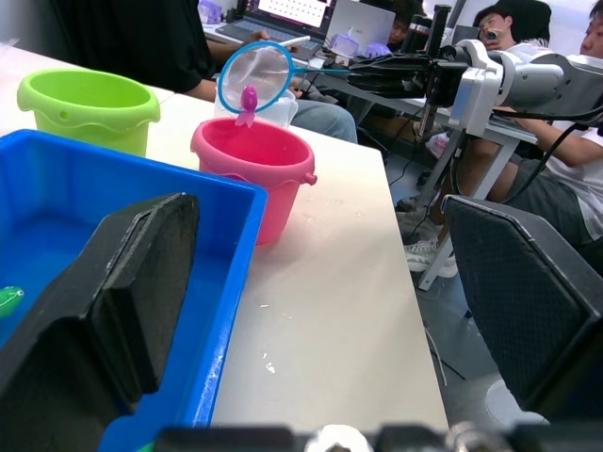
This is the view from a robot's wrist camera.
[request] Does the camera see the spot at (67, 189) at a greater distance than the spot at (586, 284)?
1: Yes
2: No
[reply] 1
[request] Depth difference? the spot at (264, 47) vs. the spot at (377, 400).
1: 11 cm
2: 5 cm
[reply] 1
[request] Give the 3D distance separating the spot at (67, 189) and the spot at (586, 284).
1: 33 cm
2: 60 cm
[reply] 1
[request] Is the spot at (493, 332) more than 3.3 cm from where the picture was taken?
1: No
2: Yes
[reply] 2
